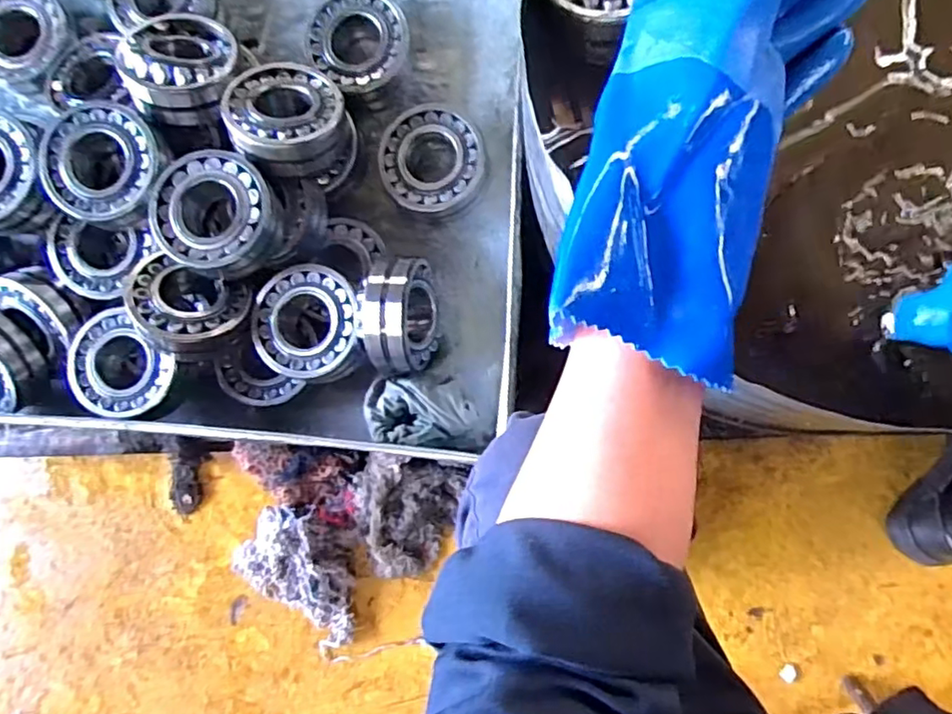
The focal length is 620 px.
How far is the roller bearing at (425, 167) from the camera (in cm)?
66.7
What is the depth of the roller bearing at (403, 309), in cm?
62.6
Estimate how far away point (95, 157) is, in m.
0.557
